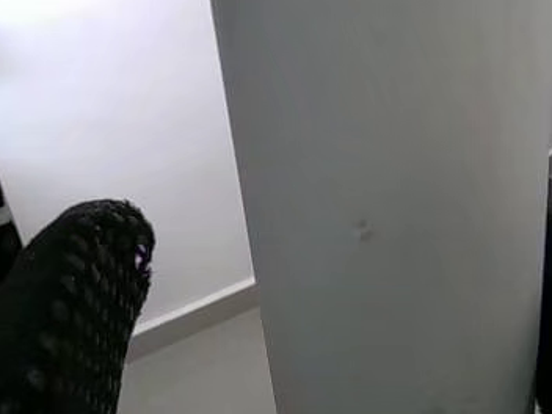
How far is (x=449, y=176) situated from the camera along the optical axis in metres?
0.07

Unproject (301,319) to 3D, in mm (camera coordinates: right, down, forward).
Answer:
(3, 14, 79)

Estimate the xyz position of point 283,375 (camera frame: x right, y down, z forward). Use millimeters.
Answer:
(1, 23, 88)

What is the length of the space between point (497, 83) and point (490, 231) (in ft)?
0.05

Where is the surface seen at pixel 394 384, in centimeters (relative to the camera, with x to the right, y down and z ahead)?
(1.4, 2.1, 7.6)

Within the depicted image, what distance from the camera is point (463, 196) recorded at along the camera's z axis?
0.07 metres

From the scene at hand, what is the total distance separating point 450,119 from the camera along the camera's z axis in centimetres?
6.3

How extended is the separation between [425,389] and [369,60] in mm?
40

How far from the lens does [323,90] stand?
6.4cm

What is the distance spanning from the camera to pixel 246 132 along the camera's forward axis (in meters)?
0.07

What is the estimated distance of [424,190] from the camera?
2.60 inches

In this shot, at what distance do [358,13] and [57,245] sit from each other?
0.05 metres

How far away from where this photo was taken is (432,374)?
7.5 centimetres

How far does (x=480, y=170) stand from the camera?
6.6 cm

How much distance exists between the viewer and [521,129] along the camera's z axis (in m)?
0.07
